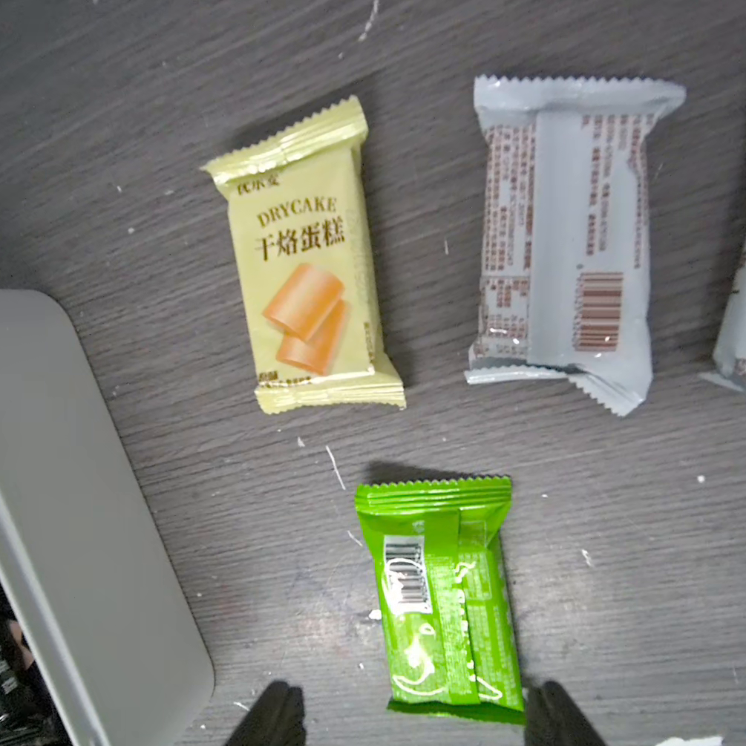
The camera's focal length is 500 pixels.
To line the green packet seen at (427, 522) up vertically with the yellow packet seen at (288, 182) in the picture, must the green packet seen at (427, 522) slide to the right? no
To drag a cursor across this photo from the green packet seen at (427, 522) to the yellow packet seen at (288, 182), which way would you move the mouse, left or right? left
